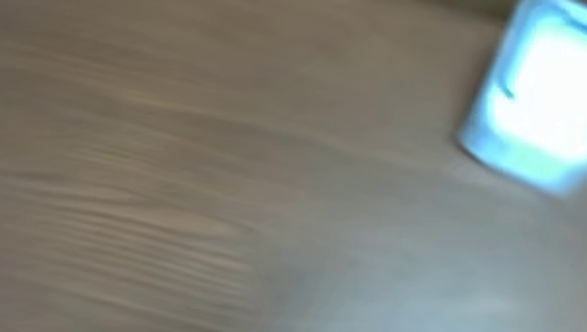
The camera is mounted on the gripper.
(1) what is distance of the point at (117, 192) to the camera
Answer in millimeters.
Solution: About 522 mm from the camera.
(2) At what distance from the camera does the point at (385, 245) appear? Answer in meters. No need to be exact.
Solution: Maybe 0.51 m.
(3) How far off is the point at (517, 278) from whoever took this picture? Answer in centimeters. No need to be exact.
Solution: About 50 cm.
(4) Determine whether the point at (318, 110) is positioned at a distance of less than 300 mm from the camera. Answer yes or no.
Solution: no
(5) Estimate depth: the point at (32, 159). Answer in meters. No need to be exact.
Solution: Maybe 0.53 m.
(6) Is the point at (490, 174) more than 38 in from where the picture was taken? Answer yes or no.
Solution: no
